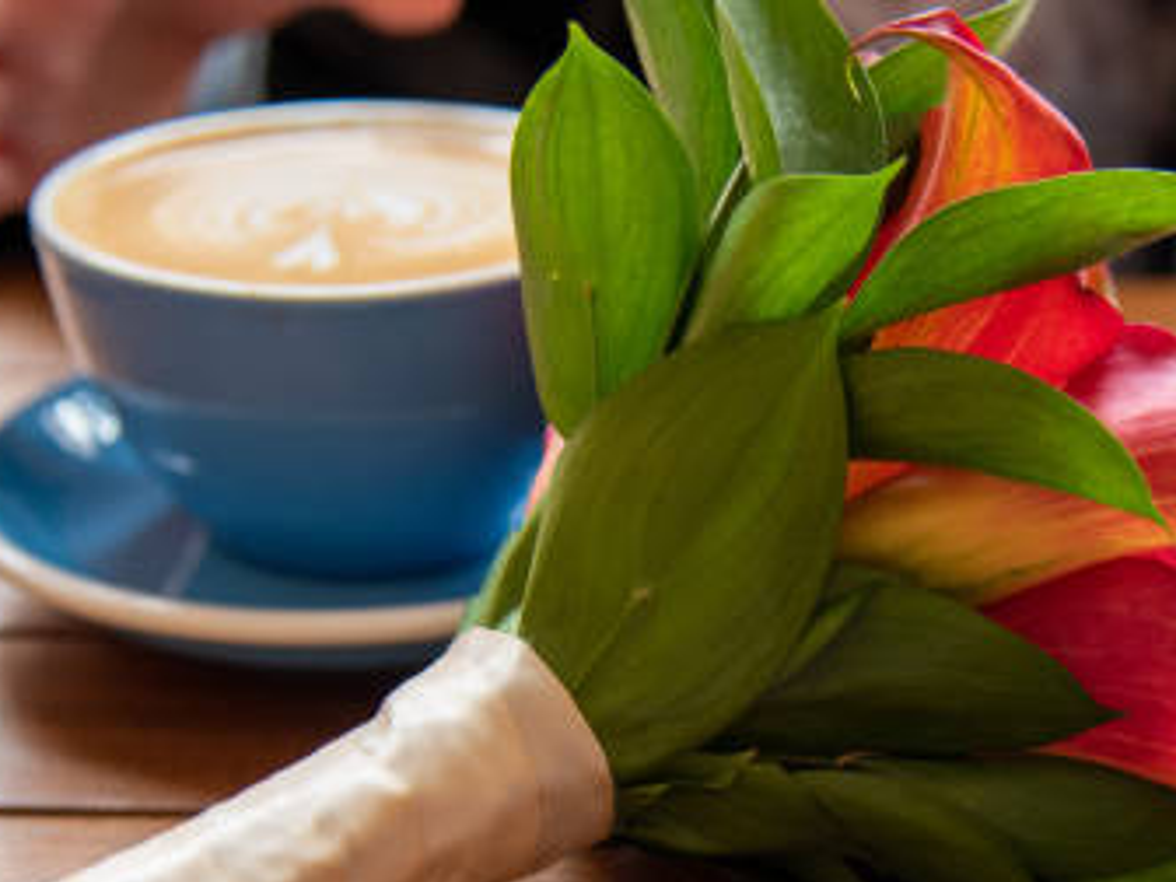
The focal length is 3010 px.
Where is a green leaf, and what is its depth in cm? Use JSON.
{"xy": [691, 537], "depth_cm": 50.1}
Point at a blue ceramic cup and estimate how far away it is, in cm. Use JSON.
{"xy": [309, 327], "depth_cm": 58.9}
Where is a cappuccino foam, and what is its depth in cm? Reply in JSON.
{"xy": [302, 201], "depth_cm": 63.2}
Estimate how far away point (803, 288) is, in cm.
49.4
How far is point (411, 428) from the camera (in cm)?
60.7
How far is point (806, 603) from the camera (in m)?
0.502
